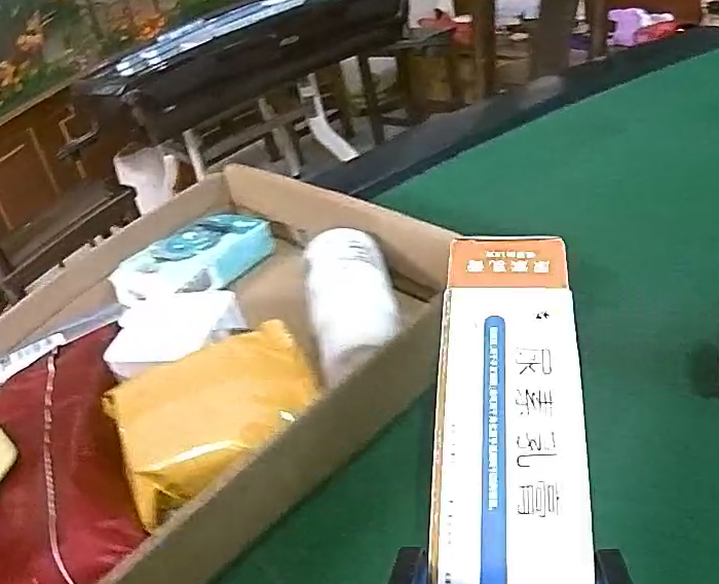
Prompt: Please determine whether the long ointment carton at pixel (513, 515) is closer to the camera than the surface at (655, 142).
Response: yes

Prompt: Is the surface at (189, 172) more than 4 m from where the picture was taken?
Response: no

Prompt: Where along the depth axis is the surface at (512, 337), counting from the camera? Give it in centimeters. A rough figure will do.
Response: That's 13 cm.

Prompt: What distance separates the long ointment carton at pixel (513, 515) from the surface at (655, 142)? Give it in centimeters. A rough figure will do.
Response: Roughly 35 cm.

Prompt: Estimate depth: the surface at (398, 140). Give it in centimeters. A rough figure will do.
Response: It's about 46 cm away.

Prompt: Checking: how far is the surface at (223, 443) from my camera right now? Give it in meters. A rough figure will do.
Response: Estimated at 0.20 m.

